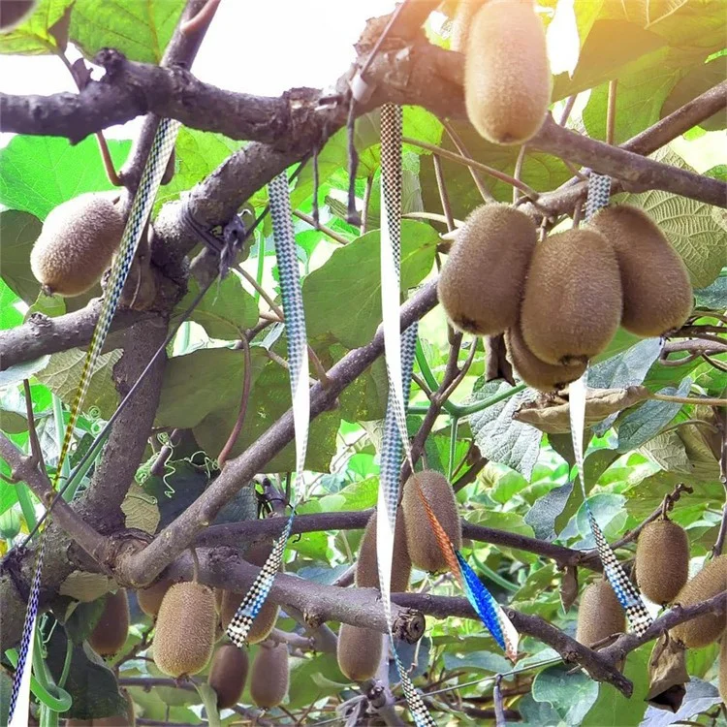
Operator: Quick check: width of the kiwi fruit at (x=571, y=298)?
Robot: 0.046 m
Operator: How far into the scene is the green leaf at (x=362, y=284), counting from the camera?
Robot: 0.852 m
Operator: What is the true 3D distance from the checkered pattern tape at (x=297, y=395) to the green leaf at (x=362, y=284)?
Robot: 0.171 m
Operator: From the bird scare tape at (x=576, y=432), how far is the kiwi fruit at (x=571, y=298)?
Robot: 0.073 m
